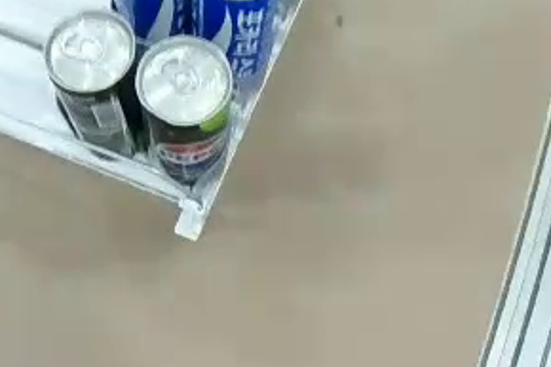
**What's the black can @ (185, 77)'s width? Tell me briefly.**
Just about 4.6 centimetres.

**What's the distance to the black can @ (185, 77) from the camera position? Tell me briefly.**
35.9 centimetres or so.

